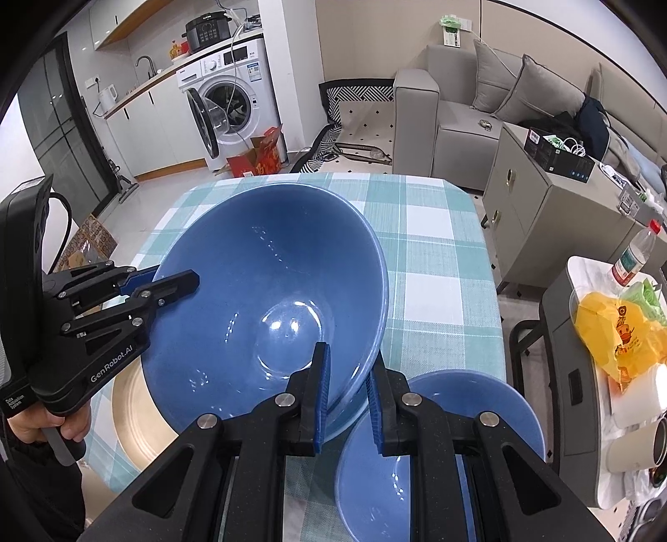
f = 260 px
Query: Would you say pixel (445, 195) lies more than 0.6 m from where the camera is? (yes/no)
Result: no
Query: Identify whichever of pixel (377, 461) and pixel (461, 304) lies farther from the camera.
Result: pixel (461, 304)
Query: If I'm looking through this camera, how far away is pixel (472, 204)? A rough figure will do.
Result: 0.42 m
Query: So how far away from us is pixel (164, 107) in this picture? A rough figure will do.
Result: 1.12 m
Query: How far back from the lens is pixel (356, 160)? A rough figure will do.
Result: 1.36 m
Query: pixel (500, 99) further than 2 m from cam
(yes/no)
Result: no
